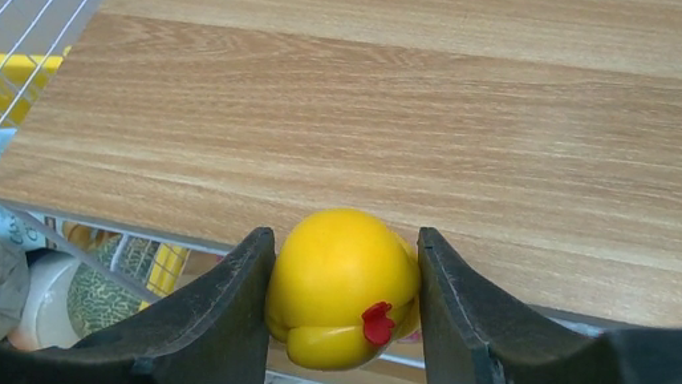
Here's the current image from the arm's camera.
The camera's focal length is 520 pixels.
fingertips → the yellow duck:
0.029 metres
